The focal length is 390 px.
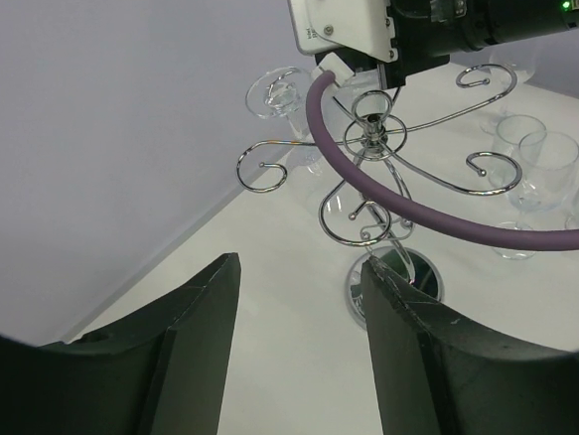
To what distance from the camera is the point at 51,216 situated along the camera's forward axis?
592mm

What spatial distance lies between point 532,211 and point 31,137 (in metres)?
0.744

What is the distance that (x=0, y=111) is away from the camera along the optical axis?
1.603ft

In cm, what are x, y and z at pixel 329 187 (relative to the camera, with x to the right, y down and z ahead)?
(7.7, -5.8, 74.6)

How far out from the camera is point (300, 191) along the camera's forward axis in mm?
760

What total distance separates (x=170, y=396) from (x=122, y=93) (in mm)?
594

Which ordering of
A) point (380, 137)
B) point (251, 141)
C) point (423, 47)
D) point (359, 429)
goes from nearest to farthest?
1. point (423, 47)
2. point (380, 137)
3. point (359, 429)
4. point (251, 141)

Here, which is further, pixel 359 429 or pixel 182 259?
pixel 182 259

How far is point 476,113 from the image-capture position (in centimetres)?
76.5

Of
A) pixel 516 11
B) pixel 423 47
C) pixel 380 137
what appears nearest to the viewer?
pixel 516 11

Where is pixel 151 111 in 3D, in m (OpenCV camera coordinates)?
(-0.221, -0.169, 0.621)

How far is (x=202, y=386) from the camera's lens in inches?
3.82

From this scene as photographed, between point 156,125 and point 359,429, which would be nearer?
point 359,429

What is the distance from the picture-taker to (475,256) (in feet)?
1.934

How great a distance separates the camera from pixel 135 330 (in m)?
0.078

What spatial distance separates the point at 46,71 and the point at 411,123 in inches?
25.02

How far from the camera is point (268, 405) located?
1.761 ft

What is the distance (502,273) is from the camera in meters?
0.563

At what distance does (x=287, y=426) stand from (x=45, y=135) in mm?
516

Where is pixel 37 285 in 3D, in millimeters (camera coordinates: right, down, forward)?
(-410, 110, 631)

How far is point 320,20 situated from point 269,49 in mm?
537

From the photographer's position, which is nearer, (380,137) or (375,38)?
(375,38)
